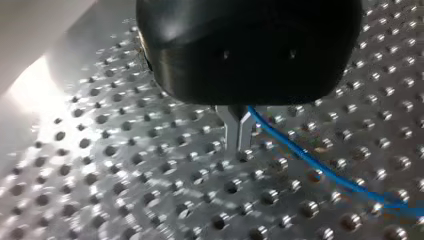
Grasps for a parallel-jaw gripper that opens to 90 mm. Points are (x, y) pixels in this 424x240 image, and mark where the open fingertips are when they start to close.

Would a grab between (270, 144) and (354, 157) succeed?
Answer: No

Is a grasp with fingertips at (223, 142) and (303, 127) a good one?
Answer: Yes

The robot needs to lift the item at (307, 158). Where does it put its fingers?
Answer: [[245, 175], [281, 97]]

